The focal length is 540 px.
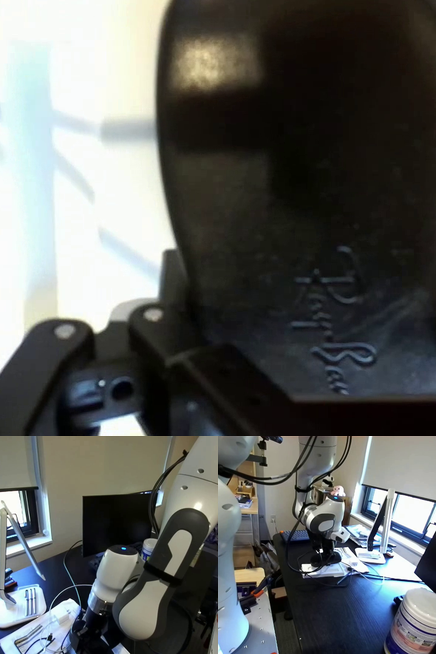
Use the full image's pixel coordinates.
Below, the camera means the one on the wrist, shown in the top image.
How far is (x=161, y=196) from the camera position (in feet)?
0.59

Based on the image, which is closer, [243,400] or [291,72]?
[243,400]

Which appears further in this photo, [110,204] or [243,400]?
[110,204]

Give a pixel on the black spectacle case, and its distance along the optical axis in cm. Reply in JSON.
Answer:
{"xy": [313, 179], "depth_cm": 12.4}

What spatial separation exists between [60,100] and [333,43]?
0.08m

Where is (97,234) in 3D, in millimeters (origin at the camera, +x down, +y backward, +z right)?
(6, -181, -40)

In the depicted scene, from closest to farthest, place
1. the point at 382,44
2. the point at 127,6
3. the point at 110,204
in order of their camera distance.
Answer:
1. the point at 382,44
2. the point at 127,6
3. the point at 110,204

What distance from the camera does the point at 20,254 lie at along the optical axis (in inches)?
6.94

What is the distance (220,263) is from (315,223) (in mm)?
24

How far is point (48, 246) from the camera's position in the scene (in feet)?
0.58

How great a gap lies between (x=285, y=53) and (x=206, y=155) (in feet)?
0.09

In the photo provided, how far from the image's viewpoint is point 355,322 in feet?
0.44

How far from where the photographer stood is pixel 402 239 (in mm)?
129

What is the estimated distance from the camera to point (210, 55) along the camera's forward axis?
0.386ft

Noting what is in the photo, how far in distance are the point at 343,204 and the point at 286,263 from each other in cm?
1.9

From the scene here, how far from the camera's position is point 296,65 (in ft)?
0.39

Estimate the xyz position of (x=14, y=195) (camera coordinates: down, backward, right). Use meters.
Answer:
(-0.007, -0.168, -0.064)

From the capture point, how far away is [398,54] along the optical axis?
4.64 inches
